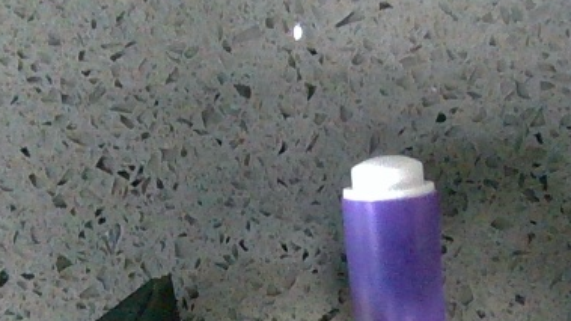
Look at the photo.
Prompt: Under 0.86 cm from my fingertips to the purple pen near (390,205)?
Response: no

